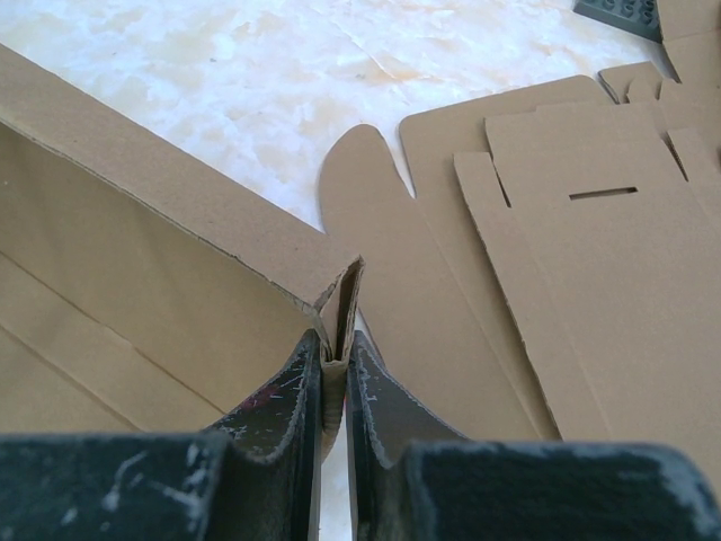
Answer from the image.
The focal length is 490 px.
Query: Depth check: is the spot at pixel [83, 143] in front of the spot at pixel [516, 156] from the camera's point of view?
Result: Yes
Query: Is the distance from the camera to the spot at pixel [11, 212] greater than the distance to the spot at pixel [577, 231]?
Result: No
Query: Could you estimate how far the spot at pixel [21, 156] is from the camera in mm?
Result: About 173 mm
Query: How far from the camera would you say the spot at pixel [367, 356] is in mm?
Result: About 119 mm
